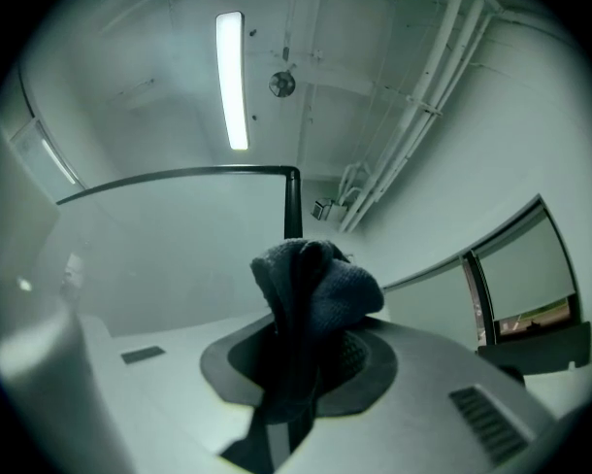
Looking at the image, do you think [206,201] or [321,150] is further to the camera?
[321,150]

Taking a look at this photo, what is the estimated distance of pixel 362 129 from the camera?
1.568m

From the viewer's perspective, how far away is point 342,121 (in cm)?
166.8

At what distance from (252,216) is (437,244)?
1.664 meters

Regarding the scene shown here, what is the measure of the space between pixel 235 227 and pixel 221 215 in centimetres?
2.9

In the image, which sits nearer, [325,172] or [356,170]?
[356,170]

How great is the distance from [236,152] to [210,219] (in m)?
2.524

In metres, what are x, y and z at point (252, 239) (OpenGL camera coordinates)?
(-0.047, -0.003, -0.156)

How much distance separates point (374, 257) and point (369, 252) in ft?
0.532

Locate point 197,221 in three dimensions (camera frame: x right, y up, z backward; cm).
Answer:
(-12.3, 1.8, -16.3)

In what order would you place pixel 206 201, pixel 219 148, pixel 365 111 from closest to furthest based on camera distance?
pixel 206 201, pixel 365 111, pixel 219 148

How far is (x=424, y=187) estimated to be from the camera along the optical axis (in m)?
1.181

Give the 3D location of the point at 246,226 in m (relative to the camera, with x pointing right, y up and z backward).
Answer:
(-0.056, 0.012, -0.163)

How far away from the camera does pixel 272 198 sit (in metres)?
0.186

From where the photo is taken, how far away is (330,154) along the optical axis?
215.5cm

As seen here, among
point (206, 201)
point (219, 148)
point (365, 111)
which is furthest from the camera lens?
point (219, 148)

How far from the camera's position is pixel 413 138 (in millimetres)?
980

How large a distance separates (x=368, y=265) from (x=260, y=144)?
255.8cm

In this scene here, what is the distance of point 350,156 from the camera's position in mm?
2140

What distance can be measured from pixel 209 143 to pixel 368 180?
2.398m

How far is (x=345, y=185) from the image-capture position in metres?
2.079

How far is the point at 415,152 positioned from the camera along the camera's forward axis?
3.977 ft

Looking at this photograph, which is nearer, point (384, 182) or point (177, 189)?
point (177, 189)
